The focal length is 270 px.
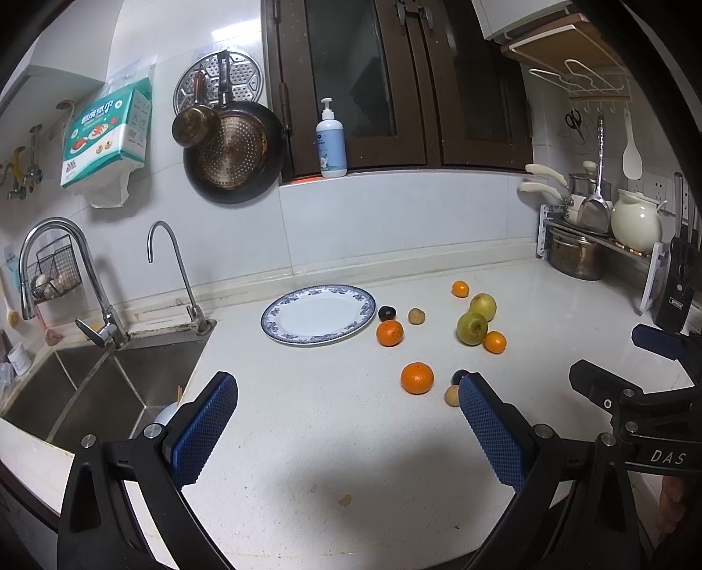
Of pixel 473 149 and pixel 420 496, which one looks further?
pixel 473 149

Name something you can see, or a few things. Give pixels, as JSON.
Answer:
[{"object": "sink", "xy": [109, 386]}]

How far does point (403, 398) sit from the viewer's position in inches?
12.21

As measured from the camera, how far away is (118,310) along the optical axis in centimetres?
56.4

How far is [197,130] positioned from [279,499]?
571mm

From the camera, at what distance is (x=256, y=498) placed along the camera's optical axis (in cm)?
19.9

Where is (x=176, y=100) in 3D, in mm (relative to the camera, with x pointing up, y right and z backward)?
(440, -384, -388)

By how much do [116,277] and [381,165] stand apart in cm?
77.0

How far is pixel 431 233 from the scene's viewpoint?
631mm

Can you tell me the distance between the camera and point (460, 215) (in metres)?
0.620

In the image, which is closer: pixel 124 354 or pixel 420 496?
pixel 420 496

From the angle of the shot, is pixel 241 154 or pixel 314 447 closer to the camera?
pixel 314 447

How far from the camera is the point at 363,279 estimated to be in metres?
0.638

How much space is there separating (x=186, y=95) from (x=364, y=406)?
69.6 centimetres

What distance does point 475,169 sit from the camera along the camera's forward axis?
63.4cm

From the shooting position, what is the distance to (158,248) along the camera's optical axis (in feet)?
1.751

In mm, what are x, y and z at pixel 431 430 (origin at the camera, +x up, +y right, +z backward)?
(-146, 92, -261)

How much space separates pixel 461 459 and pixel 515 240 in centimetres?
67.9
